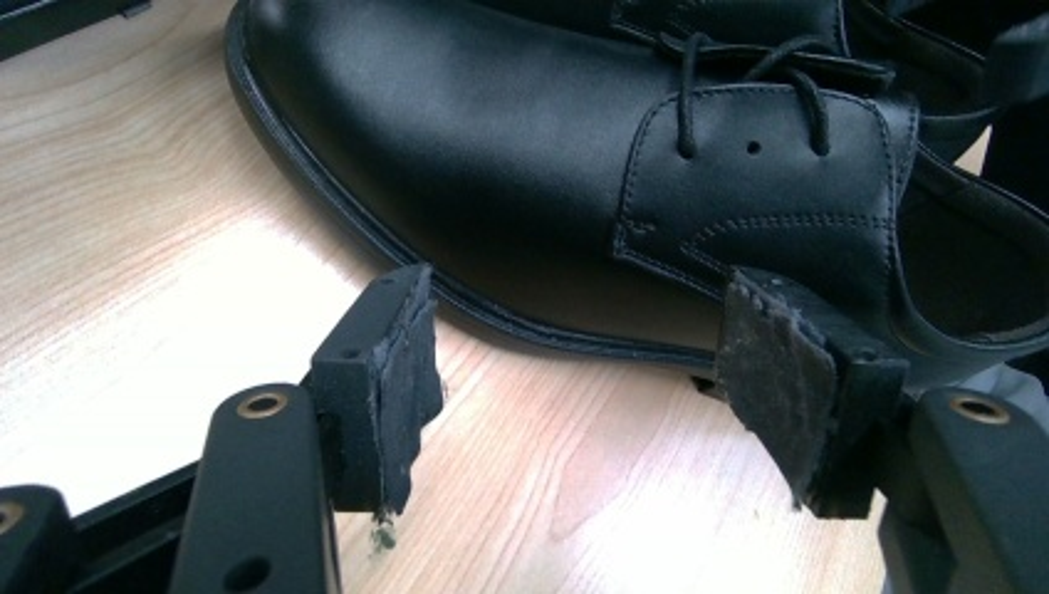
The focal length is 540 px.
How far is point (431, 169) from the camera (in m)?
0.158
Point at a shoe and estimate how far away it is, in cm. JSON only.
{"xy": [500, 139], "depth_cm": 15.5}
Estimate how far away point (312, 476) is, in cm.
5.7
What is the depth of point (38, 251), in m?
0.149
